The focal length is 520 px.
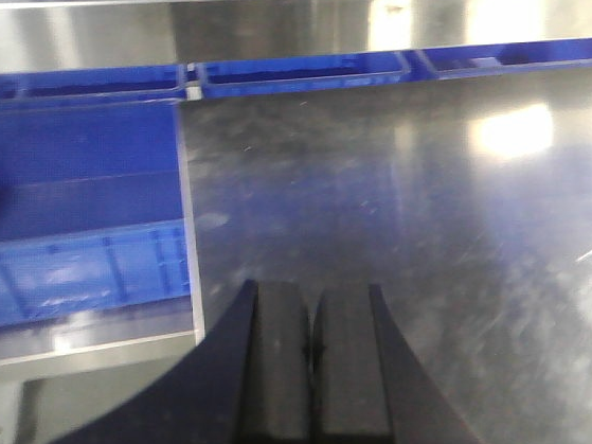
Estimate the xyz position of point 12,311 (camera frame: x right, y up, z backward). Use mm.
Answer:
(-396, -124, -738)

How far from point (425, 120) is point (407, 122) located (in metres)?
0.02

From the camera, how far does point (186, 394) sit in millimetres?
79

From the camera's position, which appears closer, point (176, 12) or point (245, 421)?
point (245, 421)

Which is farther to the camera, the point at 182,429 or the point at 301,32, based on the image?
the point at 301,32

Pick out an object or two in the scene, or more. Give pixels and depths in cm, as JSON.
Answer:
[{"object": "blue crate", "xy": [76, 217], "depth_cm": 95.1}, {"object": "tabletop", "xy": [414, 217], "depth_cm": 42.1}]

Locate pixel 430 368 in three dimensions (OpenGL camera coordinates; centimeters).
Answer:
(8.2, -8.9, -32.3)

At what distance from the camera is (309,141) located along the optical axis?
48.3 centimetres

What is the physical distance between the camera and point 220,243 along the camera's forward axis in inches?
15.26

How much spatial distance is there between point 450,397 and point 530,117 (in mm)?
342

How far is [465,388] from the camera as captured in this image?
0.31 meters

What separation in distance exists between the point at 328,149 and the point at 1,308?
0.54 m

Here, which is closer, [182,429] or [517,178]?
[182,429]

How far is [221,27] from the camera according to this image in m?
0.44

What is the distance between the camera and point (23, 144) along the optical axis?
93.2 cm

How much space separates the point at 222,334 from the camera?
0.10m

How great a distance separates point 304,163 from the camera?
1.510ft

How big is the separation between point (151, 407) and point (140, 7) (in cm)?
40.4
